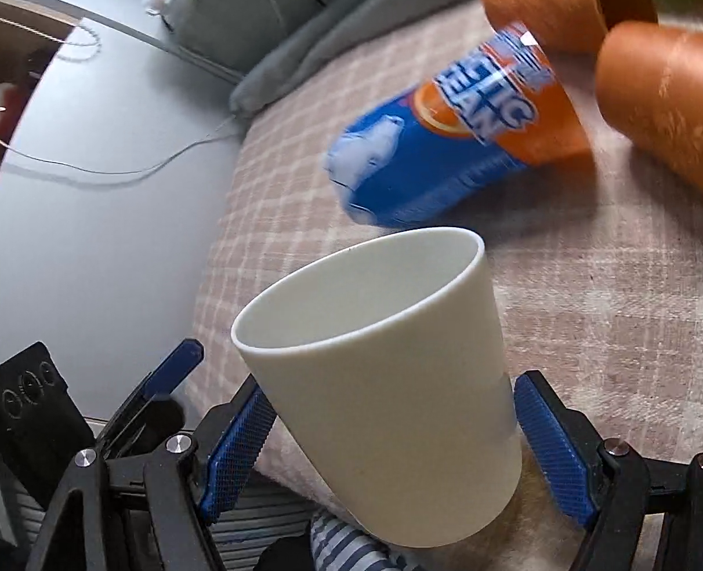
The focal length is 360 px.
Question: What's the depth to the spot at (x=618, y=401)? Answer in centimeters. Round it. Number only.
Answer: 10

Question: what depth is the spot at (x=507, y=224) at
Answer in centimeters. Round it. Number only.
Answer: 15

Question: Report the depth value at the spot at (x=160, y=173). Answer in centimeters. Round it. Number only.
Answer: 50

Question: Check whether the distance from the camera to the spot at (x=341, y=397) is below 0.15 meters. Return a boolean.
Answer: True

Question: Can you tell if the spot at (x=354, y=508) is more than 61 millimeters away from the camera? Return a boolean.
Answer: True

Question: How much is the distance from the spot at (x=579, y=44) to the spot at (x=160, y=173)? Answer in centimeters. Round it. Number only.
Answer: 57

